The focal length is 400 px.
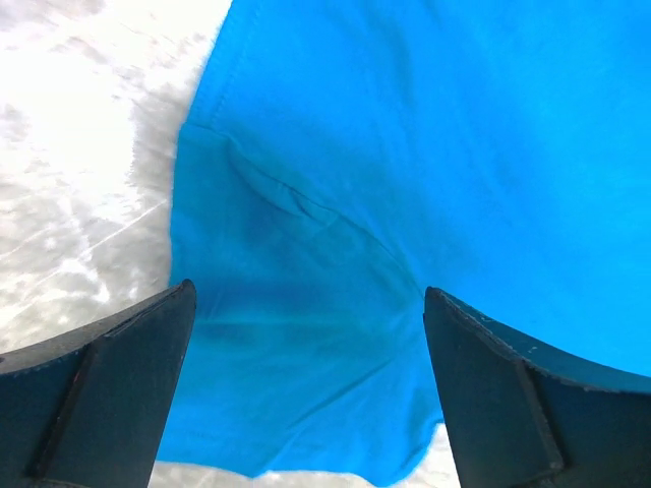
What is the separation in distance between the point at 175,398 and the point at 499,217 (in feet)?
0.601

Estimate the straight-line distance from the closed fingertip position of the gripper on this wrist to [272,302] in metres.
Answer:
0.043

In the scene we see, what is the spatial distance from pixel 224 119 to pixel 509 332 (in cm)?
12.1

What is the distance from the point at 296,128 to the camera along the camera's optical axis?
0.156 m

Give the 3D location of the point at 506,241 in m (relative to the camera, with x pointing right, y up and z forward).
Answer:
(0.093, 0.003, 0.203)

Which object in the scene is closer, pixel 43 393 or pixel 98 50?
pixel 43 393

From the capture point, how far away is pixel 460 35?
0.156 m

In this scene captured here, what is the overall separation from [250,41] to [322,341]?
0.451 feet

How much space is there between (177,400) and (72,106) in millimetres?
138

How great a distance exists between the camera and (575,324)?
239 mm

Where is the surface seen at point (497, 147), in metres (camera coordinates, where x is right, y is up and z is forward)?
(0.079, 0.045, 0.180)

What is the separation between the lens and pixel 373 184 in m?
0.172

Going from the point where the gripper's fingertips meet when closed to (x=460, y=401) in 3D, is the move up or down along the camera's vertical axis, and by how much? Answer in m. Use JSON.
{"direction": "down", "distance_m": 0.025}

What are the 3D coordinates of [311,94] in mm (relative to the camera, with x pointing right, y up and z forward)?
(-5, 59, 153)

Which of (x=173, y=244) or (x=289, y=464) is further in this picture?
(x=289, y=464)

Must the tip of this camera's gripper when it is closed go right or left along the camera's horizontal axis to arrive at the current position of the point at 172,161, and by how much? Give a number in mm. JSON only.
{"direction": "left", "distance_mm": 53}

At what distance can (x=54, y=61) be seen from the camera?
0.437 ft

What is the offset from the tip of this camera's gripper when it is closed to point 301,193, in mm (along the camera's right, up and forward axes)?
(-4, 40, 19)

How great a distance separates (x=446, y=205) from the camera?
0.185 meters

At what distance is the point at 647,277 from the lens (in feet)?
0.779

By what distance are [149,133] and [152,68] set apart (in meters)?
0.023

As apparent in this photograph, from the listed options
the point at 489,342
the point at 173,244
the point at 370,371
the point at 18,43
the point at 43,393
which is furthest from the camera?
the point at 370,371

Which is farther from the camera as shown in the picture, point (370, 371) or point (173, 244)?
point (370, 371)

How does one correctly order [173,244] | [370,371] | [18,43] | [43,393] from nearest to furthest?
[43,393] < [18,43] < [173,244] < [370,371]

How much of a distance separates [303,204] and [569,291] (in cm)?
16.6

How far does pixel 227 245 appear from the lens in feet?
0.561

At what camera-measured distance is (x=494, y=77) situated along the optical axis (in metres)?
0.167
